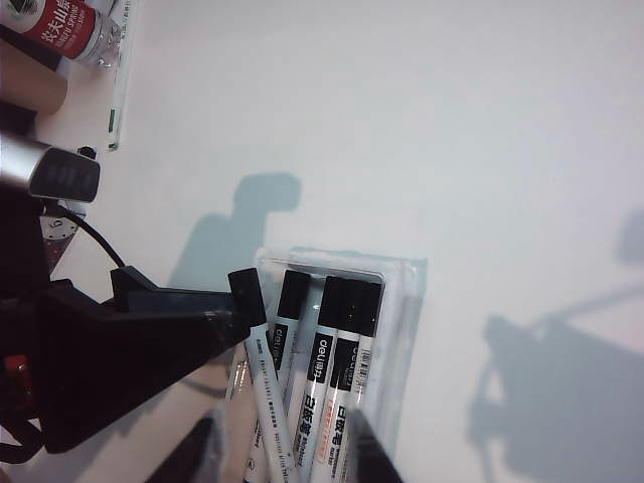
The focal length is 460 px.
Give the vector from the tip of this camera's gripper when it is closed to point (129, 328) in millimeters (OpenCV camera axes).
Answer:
(-73, -1, 93)

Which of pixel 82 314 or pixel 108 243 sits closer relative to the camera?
pixel 82 314

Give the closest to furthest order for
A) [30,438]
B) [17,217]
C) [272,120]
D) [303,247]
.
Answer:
[30,438]
[17,217]
[303,247]
[272,120]

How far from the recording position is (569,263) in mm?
226

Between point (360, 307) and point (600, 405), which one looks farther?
point (360, 307)

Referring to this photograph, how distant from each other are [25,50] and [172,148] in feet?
0.994

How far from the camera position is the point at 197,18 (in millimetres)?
457

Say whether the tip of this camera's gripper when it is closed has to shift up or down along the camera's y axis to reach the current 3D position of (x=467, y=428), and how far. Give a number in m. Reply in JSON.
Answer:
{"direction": "down", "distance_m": 0.059}

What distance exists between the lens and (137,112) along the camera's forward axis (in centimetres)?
48.3

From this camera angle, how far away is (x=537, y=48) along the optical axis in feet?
0.847

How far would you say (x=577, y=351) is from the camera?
0.216 meters

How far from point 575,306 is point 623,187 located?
61 millimetres

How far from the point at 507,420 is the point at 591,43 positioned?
20.0cm

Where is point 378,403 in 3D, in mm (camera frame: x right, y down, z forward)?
(28, 89, 251)

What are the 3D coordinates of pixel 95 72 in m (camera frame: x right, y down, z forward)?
(-0.282, -0.202, 0.557)

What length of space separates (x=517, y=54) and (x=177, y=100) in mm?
315

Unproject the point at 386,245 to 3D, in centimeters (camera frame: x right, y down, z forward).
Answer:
(3.7, 0.3, 28.4)

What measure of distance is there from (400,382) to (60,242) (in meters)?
0.412

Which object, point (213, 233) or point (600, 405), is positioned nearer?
point (600, 405)

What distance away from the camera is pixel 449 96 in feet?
0.928

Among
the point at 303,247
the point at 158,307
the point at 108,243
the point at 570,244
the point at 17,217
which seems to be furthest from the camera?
the point at 108,243

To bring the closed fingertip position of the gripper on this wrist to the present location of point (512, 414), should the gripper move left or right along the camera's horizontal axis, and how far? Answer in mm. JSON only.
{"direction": "right", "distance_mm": 100}

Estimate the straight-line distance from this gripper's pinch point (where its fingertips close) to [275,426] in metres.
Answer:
0.177

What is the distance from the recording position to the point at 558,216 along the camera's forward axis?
23.3 cm

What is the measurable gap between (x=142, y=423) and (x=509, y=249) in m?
0.313

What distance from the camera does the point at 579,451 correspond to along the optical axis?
0.207m

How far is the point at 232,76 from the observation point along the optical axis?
40.6cm
